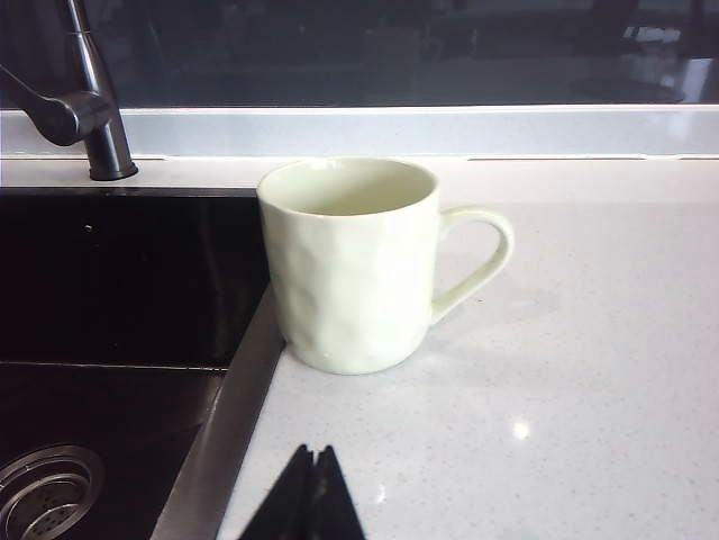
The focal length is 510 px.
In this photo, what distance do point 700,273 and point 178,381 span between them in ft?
1.635

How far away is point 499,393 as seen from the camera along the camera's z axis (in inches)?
9.94

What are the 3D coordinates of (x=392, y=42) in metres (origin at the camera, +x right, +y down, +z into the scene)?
(0.029, -0.243, 0.552)

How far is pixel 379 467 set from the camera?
0.708ft

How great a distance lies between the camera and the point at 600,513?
195 mm

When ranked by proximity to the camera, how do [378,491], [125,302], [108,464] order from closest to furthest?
[378,491] < [108,464] < [125,302]

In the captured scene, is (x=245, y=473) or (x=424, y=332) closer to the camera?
(x=245, y=473)

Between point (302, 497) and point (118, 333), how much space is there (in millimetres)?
538

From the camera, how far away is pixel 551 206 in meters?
0.458

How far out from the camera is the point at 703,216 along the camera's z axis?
0.431 m

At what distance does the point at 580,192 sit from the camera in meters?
0.485

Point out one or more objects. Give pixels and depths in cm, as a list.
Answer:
- cream-yellow mug (352, 264): 23.1 cm
- faucet (94, 107): 50.2 cm

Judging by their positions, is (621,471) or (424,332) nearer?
(621,471)

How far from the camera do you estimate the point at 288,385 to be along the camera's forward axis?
0.261 m

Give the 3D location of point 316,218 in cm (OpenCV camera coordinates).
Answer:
(-2.1, -2.1, 22.0)

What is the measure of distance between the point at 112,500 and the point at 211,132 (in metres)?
0.388

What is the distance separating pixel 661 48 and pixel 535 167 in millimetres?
174

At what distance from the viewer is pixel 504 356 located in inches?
10.90
